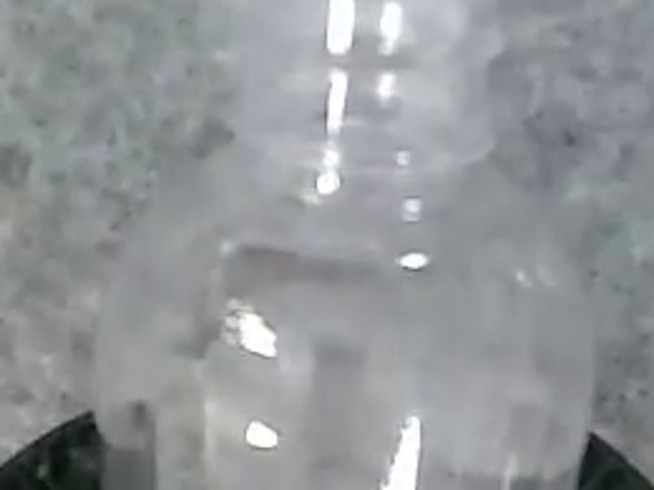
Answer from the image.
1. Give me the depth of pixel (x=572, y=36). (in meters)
It's 0.112 meters away.
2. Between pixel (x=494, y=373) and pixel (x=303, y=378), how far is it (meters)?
Roughly 0.020 meters.
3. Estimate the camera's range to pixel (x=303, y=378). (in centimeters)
I'd estimate 11.8 centimeters.
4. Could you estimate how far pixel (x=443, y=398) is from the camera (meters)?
It's about 0.118 meters away.
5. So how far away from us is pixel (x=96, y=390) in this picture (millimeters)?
I'd say 123 millimeters.
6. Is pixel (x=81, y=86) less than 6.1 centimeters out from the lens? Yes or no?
No
